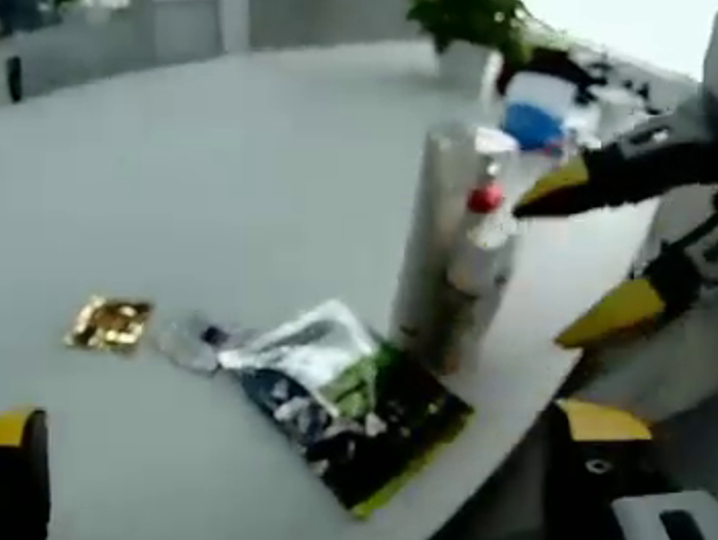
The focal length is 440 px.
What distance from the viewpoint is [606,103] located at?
96.2 cm

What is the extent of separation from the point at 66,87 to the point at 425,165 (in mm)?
1216

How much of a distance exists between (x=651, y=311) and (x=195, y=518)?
25.7cm

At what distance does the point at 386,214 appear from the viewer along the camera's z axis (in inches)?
19.97

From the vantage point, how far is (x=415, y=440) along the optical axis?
0.914ft

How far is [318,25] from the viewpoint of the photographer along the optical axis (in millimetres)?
2800

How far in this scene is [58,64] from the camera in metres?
0.927

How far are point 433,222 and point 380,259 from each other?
7.10 inches

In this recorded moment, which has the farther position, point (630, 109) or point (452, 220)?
point (630, 109)

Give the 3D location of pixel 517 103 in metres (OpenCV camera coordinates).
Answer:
(0.305, -0.295, 0.730)

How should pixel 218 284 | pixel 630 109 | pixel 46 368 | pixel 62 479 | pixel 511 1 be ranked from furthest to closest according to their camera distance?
pixel 630 109 > pixel 511 1 > pixel 218 284 > pixel 46 368 > pixel 62 479

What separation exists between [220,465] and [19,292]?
10.51 inches

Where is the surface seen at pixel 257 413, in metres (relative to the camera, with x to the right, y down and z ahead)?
(-0.066, 0.100, 0.283)

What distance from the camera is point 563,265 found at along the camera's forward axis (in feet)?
1.521

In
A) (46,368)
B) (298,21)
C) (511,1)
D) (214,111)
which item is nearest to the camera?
(46,368)

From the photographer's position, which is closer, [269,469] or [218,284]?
[269,469]

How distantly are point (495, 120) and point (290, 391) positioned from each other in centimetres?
78.0

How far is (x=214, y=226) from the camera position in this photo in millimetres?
449

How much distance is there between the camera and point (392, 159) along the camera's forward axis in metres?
0.639

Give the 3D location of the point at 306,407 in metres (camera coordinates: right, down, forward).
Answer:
(-0.034, 0.096, 0.291)

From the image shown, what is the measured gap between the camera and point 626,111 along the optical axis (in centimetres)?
99.5

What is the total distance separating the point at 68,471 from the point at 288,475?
144 millimetres

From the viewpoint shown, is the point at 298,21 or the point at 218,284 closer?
the point at 218,284
